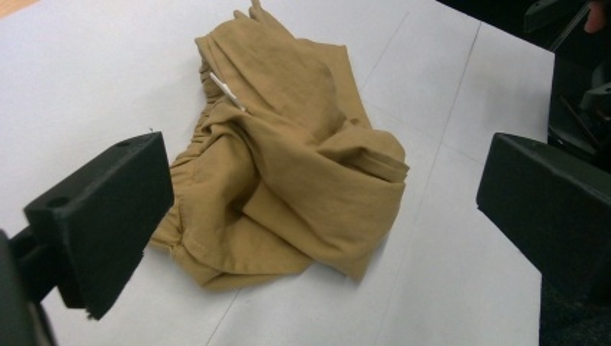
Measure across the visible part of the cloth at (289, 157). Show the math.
Real size ≈ 15.0 cm
Opposite edges: (193, 136), (405, 184)
Apparent size = sqrt((405 - 193)^2 + (184 - 136)^2) = 217 px
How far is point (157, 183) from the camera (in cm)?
8.0
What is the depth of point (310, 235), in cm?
19.9
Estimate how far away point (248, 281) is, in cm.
19.2
